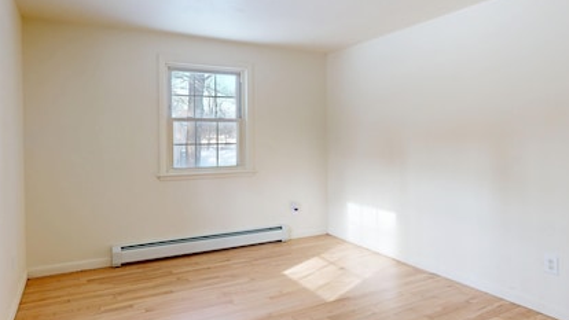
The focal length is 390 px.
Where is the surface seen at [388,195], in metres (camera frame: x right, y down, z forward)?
(1.03, 0.35, 4.04)

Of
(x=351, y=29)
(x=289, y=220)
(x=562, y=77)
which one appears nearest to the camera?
(x=562, y=77)

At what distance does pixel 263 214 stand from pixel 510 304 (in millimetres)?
2423

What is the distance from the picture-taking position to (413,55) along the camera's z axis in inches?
146

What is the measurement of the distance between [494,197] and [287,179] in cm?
218

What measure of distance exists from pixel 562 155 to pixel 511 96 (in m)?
0.53

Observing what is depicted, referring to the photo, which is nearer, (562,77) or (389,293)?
(562,77)

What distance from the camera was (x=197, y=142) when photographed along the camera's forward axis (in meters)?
4.11

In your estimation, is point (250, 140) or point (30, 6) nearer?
point (30, 6)

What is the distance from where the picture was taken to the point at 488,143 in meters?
3.12

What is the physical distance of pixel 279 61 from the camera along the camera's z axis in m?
4.50

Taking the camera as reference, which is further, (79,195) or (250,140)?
(250,140)

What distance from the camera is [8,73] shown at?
2552 mm

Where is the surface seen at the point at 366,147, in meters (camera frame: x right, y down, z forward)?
(0.86, -0.14, 4.28)

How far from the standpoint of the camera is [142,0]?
2.85m

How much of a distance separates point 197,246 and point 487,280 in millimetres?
2585

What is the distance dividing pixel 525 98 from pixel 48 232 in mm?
3989

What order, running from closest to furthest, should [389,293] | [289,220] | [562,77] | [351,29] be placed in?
[562,77]
[389,293]
[351,29]
[289,220]

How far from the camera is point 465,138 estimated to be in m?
3.29

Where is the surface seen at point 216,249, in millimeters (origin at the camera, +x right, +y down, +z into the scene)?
(-726, 931, 4107)

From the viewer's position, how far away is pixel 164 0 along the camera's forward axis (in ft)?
9.40

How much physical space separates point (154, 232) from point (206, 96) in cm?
151

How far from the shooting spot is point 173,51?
152 inches
